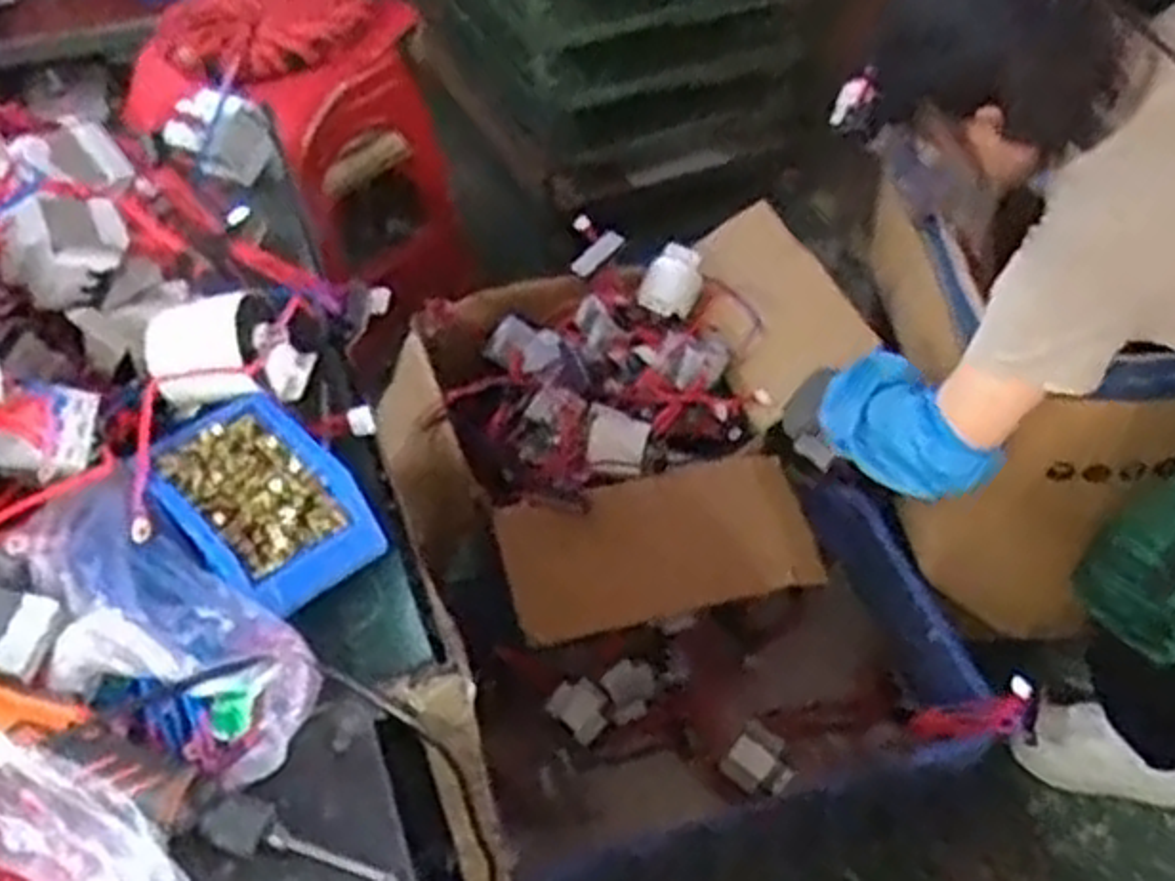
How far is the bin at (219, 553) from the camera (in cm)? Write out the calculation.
Opposite edges: (194, 419), (334, 587)
True size ≈ 15.5 cm
Size in the image = √((334 − 194)² + (587 − 419)²) = 219 px
Focal length ≈ 1240 px
Distance = focal length × true size / size in the image = 1240 × 15.5 / 219 = 87.8 cm
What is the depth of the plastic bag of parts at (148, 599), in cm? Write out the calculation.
Opposite edges: (27, 523), (285, 762)
True size ≈ 22.3 cm
Size in the image = √((285 − 27)² + (762 − 523)²) = 352 px
Distance = focal length × true size / size in the image = 1240 × 22.3 / 352 = 78.6 cm
